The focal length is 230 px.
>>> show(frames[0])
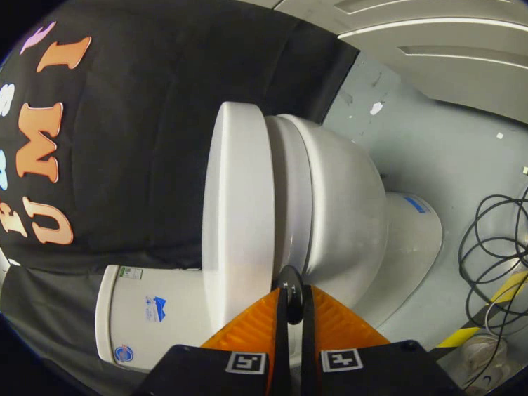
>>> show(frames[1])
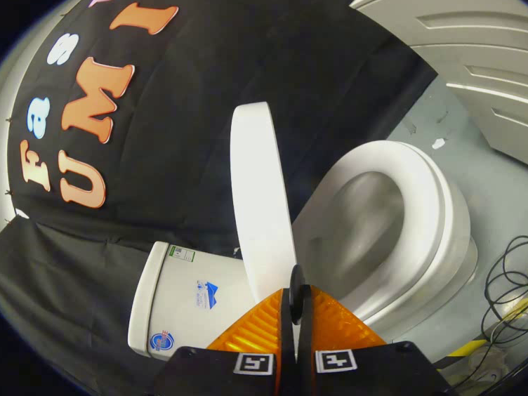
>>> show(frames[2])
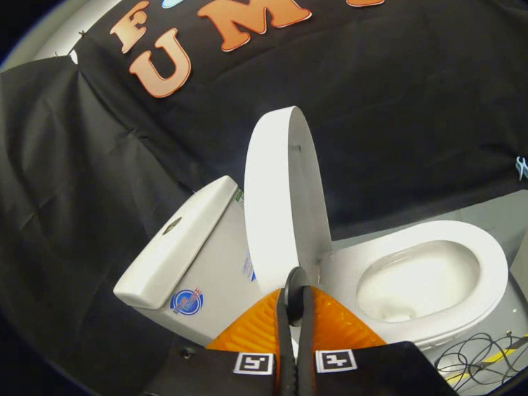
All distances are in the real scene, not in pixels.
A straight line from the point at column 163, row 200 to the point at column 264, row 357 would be 134 cm long.
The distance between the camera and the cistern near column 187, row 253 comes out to 38 cm.
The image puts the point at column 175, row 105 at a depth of 114 cm.
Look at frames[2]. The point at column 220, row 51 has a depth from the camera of 87 cm.
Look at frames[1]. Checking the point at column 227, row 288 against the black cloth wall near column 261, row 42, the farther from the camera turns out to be the black cloth wall near column 261, row 42.
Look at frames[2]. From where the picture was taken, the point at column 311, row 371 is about 6 cm away.
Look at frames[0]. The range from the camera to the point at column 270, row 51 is 69 cm.
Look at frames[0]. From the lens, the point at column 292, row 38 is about 67 cm away.
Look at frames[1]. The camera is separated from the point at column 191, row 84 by 87 cm.
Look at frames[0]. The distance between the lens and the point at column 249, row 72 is 74 cm.
